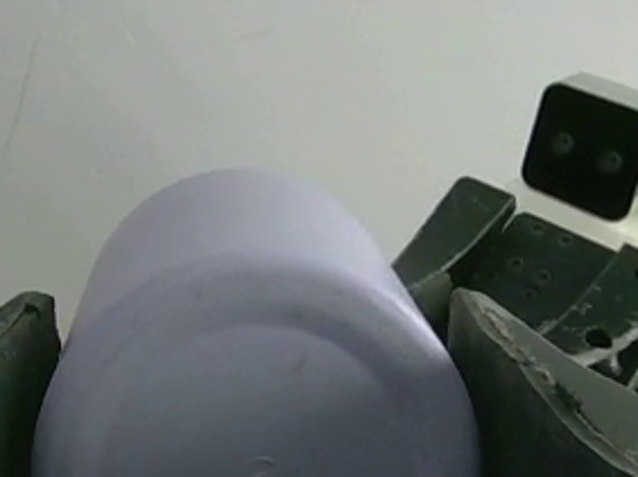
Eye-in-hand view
How far away from the viewer does the point at <238, 417> sit? 0.113 meters
depth of the point at <458, 466> 0.116 meters
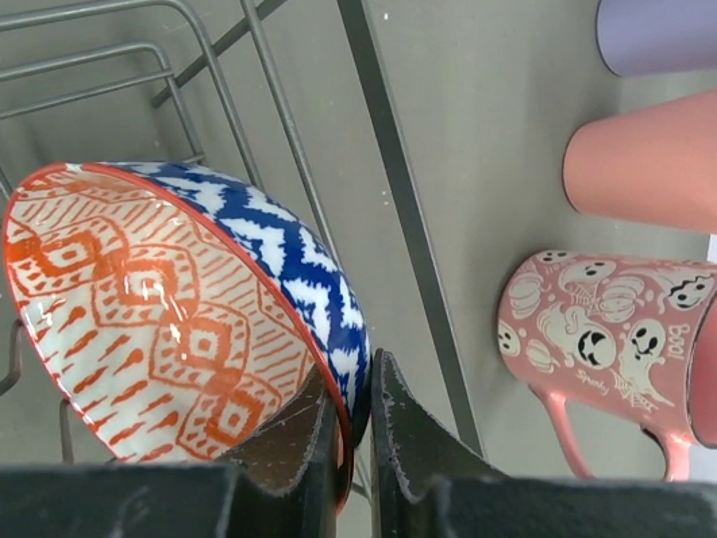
How far away from the viewer does the point at <497, 115> sit? 0.304 meters
depth of the point at <84, 262> 0.158 meters
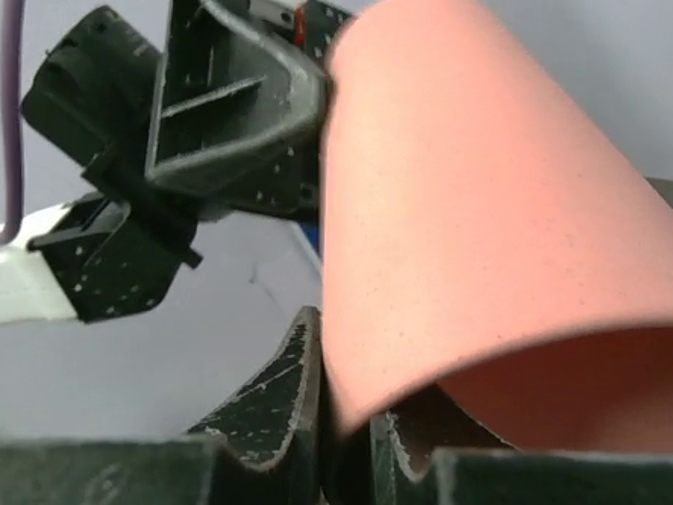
How far away from the viewer does the point at <208, 313> sit? 0.871 meters
depth of the point at <431, 41> 0.155 meters
